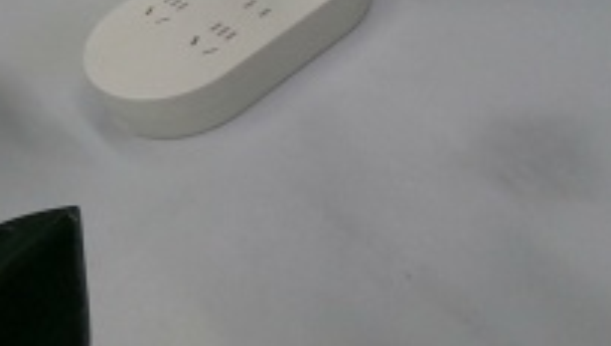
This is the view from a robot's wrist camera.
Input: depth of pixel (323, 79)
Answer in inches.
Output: I'd say 14.0in.
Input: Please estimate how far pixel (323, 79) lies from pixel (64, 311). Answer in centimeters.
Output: Close to 28.1cm.
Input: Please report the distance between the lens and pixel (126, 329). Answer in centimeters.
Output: I'd estimate 27.7cm.
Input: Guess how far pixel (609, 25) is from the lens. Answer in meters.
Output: Roughly 0.343m from the viewpoint.
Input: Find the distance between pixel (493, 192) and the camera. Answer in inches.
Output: It's 11.3in away.
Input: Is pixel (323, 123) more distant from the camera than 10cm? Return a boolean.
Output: true
